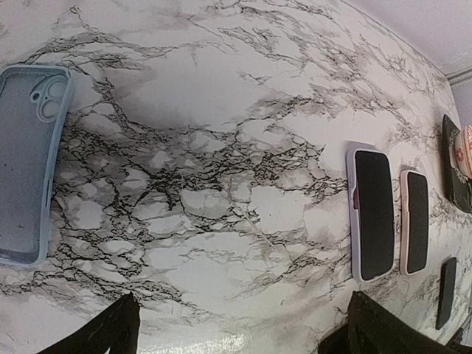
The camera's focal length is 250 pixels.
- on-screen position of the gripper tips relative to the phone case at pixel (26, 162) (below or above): below
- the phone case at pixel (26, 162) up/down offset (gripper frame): 0.043 meters up
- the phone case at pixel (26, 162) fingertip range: 0.177 meters
